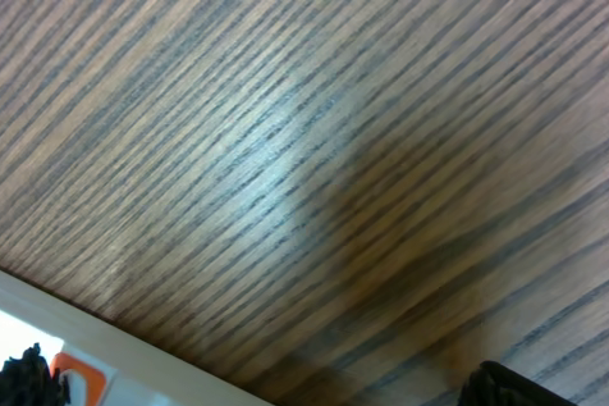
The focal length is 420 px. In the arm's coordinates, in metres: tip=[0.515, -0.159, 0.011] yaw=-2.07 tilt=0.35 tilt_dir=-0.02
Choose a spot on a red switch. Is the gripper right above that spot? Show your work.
Red switch: pixel (74, 383)
Going straight down, the gripper lands at: (280, 352)
Error right in the image ~ -0.048 m
Error up in the image ~ -0.004 m
Image right, in the arm's axes = (cos(yaw), sin(yaw)) = (cos(-2.07), sin(-2.07)) = (-0.479, -0.878)
Image up, in the arm's axes = (-sin(yaw), cos(yaw)) = (0.878, -0.479)
Move = error right * image right + error up * image up = -0.048 * (-0.479, -0.878) + (-0.004) * (0.878, -0.479) = (0.019, 0.044) m
Target = tip + move = (0.515, -0.159) + (0.019, 0.044) = (0.534, -0.115) m
Length of the move = sqrt(0.019**2 + 0.044**2) = 0.048 m
Lined up (within 0.02 m)? 0.048 >= 0.02, so no
